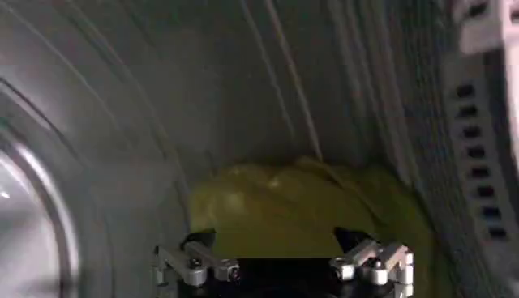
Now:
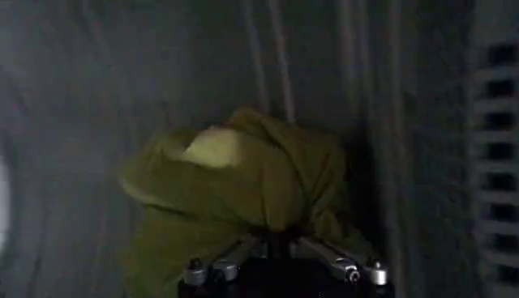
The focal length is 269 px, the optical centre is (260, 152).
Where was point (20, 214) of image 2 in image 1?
[91, 249]
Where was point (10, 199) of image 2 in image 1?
[81, 238]
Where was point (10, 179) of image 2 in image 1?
[78, 221]
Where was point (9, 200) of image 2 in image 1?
[80, 239]
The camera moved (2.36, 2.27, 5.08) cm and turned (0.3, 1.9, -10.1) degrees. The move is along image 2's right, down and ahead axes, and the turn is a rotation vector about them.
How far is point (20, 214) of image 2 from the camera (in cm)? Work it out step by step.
In image 1: (91, 249)
Lens distortion: small
With the camera's turn undone = (91, 249) rotated by (-0.3, -1.9, 10.1) degrees = (63, 220)
Disparity in x = 63 − 20 = 43 px
Pixels from centre = 63 − 260 = -197 px
Depth = (focal length × move right − pixels from centre × move ahead) / disparity = (269 × 2.36 − (-197) × 5.08) / 43 = (634.84 − (-1000.76)) / 43 = 1635.6 / 43 = 38.0 cm
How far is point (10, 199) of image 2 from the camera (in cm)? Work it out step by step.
In image 1: (81, 238)
Lens distortion: small
With the camera's turn undone = (81, 238) rotated by (-0.3, -1.9, 10.1) degrees = (55, 207)
Disparity in x = 55 − 10 = 45 px
Pixels from centre = 55 − 260 = -205 px
Depth = (focal length × move right − pixels from centre × move ahead) / disparity = (269 × 2.36 − (-205) × 5.08) / 45 = (634.84 − (-1041.4)) / 45 = 1676.24 / 45 = 37.2 cm
